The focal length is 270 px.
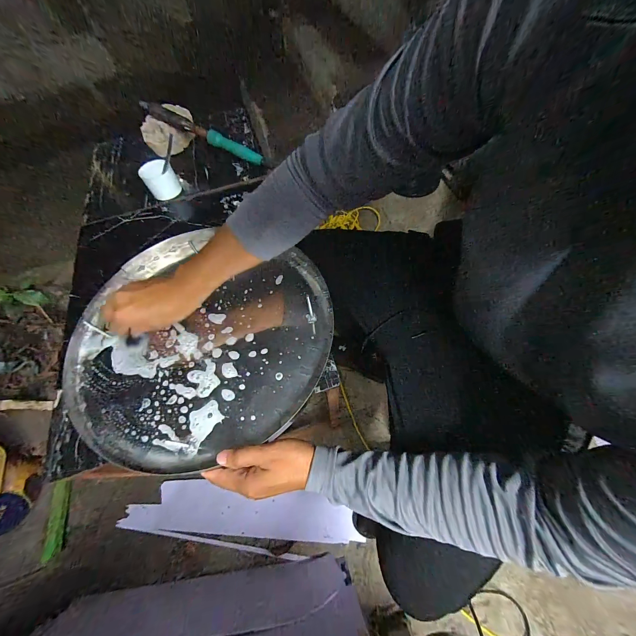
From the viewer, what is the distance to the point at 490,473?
1.000 ft

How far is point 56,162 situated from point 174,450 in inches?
57.81

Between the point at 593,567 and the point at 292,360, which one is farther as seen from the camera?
the point at 292,360

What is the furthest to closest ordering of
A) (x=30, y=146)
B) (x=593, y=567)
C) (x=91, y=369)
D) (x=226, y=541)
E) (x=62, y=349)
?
(x=30, y=146)
(x=62, y=349)
(x=226, y=541)
(x=91, y=369)
(x=593, y=567)

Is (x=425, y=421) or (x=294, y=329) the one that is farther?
(x=425, y=421)

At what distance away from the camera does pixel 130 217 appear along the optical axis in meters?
0.58

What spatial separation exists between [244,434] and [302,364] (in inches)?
4.77

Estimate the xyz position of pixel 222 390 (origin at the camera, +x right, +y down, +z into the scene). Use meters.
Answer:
(-0.137, 0.104, 0.392)

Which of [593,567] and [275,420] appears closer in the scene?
[593,567]

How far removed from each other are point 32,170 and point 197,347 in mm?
1411

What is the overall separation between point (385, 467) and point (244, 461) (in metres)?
0.17

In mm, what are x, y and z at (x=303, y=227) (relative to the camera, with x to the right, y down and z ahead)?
(-20, -124, 373)

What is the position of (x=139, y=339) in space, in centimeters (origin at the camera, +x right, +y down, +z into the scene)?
(-28.6, 3.5, 43.8)

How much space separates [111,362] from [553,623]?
1.22 metres

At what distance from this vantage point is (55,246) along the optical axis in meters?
1.38

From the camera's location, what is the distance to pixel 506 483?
0.957 feet

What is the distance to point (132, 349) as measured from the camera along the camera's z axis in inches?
16.97

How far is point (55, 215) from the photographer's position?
1.31 m

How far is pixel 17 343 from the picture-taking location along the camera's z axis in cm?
92.2

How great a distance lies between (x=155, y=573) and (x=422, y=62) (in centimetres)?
123.8

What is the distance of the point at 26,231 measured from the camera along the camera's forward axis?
129.1 centimetres

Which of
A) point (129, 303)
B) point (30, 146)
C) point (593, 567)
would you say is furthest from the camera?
point (30, 146)

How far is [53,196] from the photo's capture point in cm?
124.7
